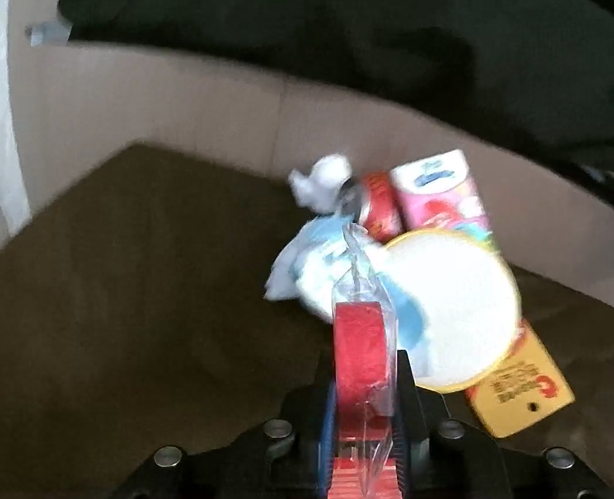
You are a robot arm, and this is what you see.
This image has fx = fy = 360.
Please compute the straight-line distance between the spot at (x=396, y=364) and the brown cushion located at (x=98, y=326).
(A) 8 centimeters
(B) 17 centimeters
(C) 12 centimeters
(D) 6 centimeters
B
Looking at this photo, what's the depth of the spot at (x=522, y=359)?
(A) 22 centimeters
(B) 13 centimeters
A
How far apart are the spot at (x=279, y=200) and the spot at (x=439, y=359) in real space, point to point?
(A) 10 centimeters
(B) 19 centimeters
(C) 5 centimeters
B
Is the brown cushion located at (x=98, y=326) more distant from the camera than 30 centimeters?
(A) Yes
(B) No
B
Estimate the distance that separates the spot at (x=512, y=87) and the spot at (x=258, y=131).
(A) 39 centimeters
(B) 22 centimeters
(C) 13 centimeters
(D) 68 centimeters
B
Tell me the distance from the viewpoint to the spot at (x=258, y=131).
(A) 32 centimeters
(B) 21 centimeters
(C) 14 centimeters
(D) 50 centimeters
A
